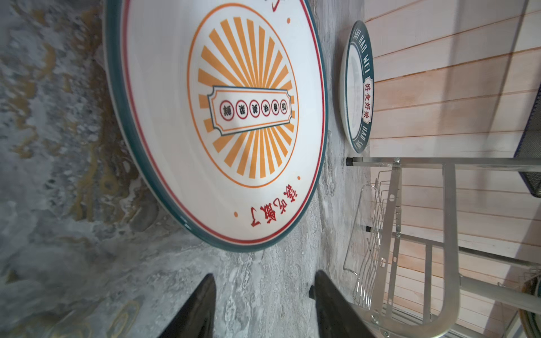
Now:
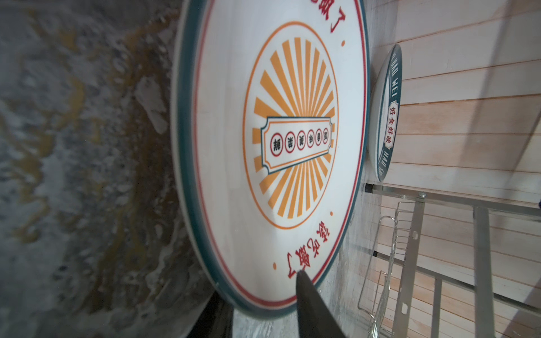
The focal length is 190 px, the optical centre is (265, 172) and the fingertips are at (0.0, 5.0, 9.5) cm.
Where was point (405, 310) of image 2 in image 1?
[384, 264]
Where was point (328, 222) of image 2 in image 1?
[295, 185]
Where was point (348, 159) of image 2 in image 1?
[311, 128]
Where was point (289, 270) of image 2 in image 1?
[253, 220]
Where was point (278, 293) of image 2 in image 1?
[240, 234]
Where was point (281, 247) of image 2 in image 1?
[243, 201]
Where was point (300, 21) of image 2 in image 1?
[237, 2]
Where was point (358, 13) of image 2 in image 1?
out of view
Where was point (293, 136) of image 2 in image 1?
[244, 104]
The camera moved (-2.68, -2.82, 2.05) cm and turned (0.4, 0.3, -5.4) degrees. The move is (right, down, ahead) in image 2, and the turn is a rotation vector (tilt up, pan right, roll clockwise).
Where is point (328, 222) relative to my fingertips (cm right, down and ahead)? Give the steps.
Match in image 1: (295, 185)
Lens distortion: small
With the camera's turn undone = (295, 185) rotated by (-0.4, -0.3, 5.4) degrees = (293, 189)
Disparity in x = 293 - 328 = -35 px
Pixels from centre = 293 - 265 = 28 px
Depth = (focal length · move right - pixels from centre · move ahead) / disparity = (190 · (-2.68) - 28 · 2.05) / (-35) = (-509.2 - 57.4) / (-35) = -566.6 / (-35) = 16.2 cm
Right of the camera ≈ 5.4 cm
Down from the camera ≈ 4.0 cm
Offset = (right, down, depth) - fingertips = (5.4, 4.0, 16.2) - (0.0, 5.0, 9.5) = (5.4, -1.0, 6.7) cm
Between the fingers? no
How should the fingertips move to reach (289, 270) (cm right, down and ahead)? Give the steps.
Match in image 1: (253, 220)
Lens distortion: small
With the camera's turn undone = (253, 220) rotated by (-0.4, -0.3, 5.4) degrees = (247, 220)
Disparity in y = 220 - 270 = -50 px
Pixels from centre = 220 - 172 = 48 px
Depth = (focal length · move down - pixels from centre · move ahead) / disparity = (190 · (-2.82) - 48 · 2.05) / (-50) = (-535.8 - 98.4) / (-50) = -634.2 / (-50) = 12.7 cm
Right of the camera ≈ 1.6 cm
Down from the camera ≈ 6.1 cm
Offset = (right, down, depth) - fingertips = (1.6, 6.1, 12.7) - (0.0, 5.0, 9.5) = (1.6, 1.1, 3.2) cm
Between the fingers? no
